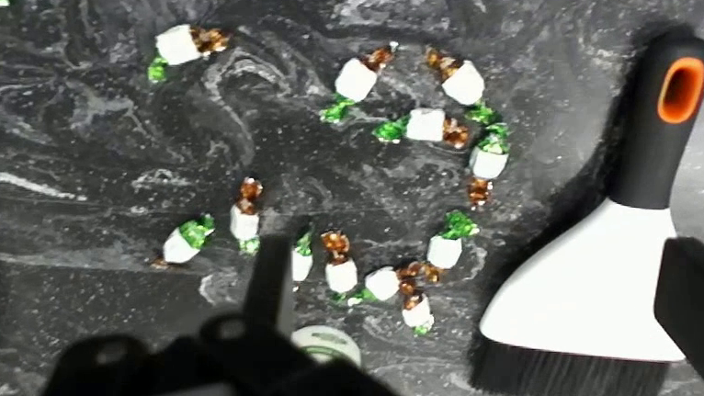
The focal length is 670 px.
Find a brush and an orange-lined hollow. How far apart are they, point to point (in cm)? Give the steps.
Brush: at (575, 346), depth ≈ 46.9 cm
Orange-lined hollow: at (682, 91), depth ≈ 37.9 cm
Offset across the image ≈ 16.8 cm
Depth offset = 46.9 - 37.9 = 9.0 cm
Total distance = √(offset across the image² + depth offset²) = √(16.8² + 9.0²) = 19.1 cm
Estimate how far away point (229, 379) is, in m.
0.105
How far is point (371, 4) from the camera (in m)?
0.387
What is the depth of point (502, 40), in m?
0.393
